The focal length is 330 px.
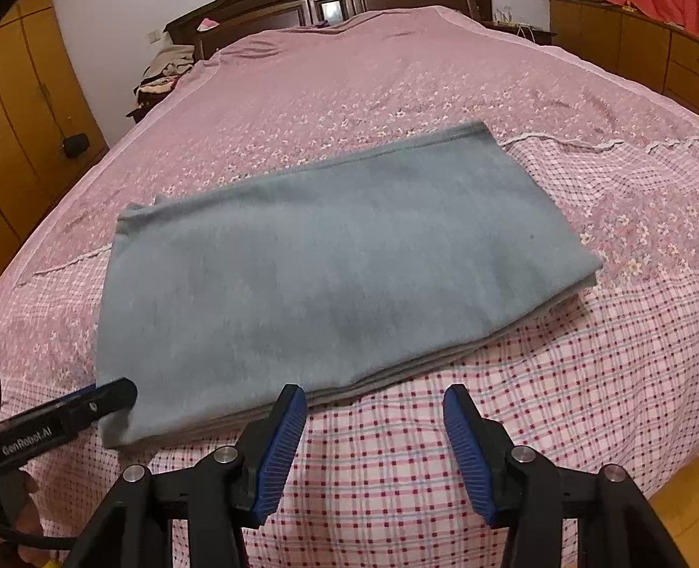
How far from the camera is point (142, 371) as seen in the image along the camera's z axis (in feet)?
0.552

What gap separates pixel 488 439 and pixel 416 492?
53 millimetres

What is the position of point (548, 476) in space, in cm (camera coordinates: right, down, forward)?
(4.8, 4.6, 5.8)

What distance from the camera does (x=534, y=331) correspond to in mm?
144

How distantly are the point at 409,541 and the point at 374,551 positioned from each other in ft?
0.050

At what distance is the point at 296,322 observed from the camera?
0.534 feet

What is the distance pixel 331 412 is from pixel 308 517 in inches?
1.99

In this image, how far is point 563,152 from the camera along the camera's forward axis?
22.9 centimetres

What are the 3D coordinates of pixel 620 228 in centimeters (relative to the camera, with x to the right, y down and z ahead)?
(17.9, -4.1, 16.2)

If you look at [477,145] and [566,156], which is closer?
[477,145]

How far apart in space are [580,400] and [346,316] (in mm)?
123

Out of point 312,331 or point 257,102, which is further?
point 257,102

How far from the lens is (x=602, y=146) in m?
0.233

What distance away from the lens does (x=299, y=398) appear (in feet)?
0.365

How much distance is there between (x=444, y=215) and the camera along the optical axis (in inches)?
7.11

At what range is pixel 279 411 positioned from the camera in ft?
0.322

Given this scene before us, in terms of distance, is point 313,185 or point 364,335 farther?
point 313,185

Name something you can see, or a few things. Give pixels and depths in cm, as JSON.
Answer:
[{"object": "bed", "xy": [480, 84], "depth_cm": 37.0}]
